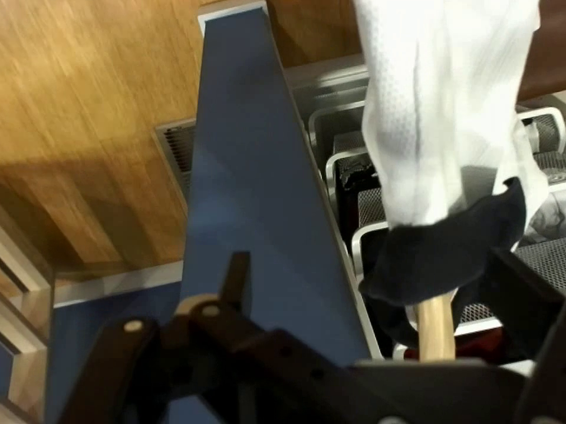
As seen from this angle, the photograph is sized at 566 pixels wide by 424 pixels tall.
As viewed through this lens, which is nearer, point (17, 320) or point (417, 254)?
point (417, 254)

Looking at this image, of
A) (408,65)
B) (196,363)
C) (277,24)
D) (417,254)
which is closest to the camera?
(196,363)

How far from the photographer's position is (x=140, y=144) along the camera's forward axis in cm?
116.2

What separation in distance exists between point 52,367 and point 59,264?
33.1 cm

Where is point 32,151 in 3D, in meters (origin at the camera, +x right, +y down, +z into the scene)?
(-0.655, -0.160, 1.137)

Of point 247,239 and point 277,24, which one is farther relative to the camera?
point 277,24

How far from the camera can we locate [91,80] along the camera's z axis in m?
1.04

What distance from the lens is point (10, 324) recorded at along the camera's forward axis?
1098 millimetres

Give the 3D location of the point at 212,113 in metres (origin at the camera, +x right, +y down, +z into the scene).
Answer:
(-0.090, -0.125, 0.552)

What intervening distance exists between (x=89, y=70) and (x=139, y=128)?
178mm

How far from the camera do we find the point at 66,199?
124.9 cm

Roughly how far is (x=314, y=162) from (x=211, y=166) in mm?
109

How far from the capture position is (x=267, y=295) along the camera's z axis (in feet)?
1.02

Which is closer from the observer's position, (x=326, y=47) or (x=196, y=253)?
(x=196, y=253)

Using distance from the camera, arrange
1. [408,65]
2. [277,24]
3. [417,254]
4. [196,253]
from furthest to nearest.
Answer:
[277,24]
[196,253]
[417,254]
[408,65]

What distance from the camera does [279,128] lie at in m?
0.49

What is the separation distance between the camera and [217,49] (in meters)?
0.74

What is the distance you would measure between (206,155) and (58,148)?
0.84 meters

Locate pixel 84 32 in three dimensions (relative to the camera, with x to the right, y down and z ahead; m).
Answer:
(-0.444, -0.401, 0.971)

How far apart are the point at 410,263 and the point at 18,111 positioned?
45.46 inches

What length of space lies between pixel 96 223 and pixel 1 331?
14.73 inches

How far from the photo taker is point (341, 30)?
1.03 meters

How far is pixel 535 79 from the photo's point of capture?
26.34 inches
